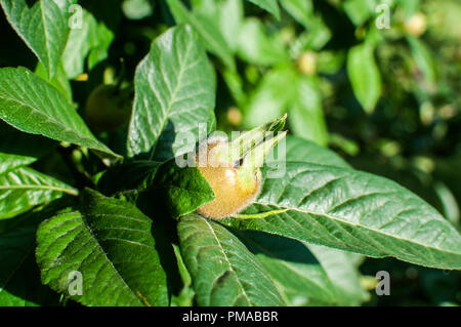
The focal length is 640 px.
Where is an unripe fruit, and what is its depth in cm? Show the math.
Location: (236, 167)
Opposite edges: (204, 215), (285, 114)
Span in pixels = sqrt((285 - 204)**2 + (215 - 114)**2) = 129 px
Real span ~ 4.6 cm
Distance = focal length * real span / span in pixels = 640 * 4.6 / 129 = 22.8 cm
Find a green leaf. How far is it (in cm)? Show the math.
Location: (171, 93)
Opposite edges: (151, 157), (189, 27)
Span in pixels = sqrt((189 - 151)**2 + (157 - 27)**2) = 135 px
Real span ~ 6.0 cm
Distance = focal length * real span / span in pixels = 640 * 6.0 / 135 = 28.4 cm
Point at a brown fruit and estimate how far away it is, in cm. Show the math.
Location: (227, 187)
Opposite edges: (212, 141), (237, 212)
Span in pixels = sqrt((237 - 212)**2 + (212 - 141)**2) = 75 px
Real span ~ 2.7 cm
Distance = focal length * real span / span in pixels = 640 * 2.7 / 75 = 23.0 cm
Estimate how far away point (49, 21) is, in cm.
24.5
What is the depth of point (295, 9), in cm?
37.1
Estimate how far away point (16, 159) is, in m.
0.26
